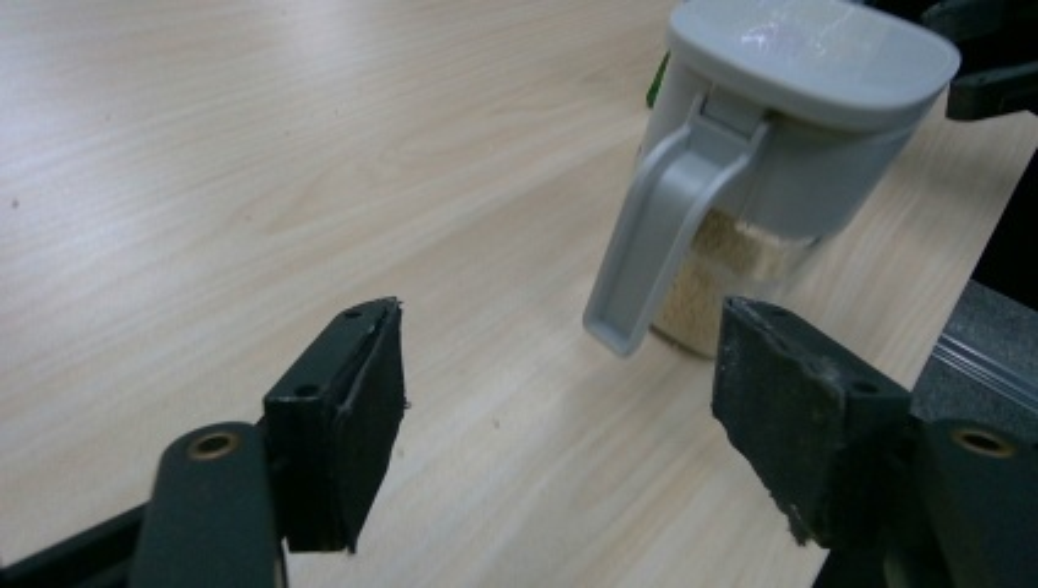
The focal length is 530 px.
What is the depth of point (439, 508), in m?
0.165
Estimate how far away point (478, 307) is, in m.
0.220
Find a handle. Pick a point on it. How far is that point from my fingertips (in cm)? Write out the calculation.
Where the fingertips would meet: pixel (564, 329), depth ~ 11.4 cm
Handle: pixel (703, 153), depth ~ 15.3 cm
Ahead = object depth - fingertip depth = 15.3 - 11.4 = 3.9 cm
Right of the fingertips ~ 4.4 cm
Down from the fingertips ~ -4.8 cm
Total distance = sqrt(ahead**2 + right**2 + down**2) = sqrt(3.9**2 + 4.4**2 + (-4.8)**2) = 7.6 cm
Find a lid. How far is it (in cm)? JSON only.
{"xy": [838, 64], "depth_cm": 14.2}
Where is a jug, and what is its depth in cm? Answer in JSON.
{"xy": [806, 79], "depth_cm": 13.3}
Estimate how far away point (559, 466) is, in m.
0.178
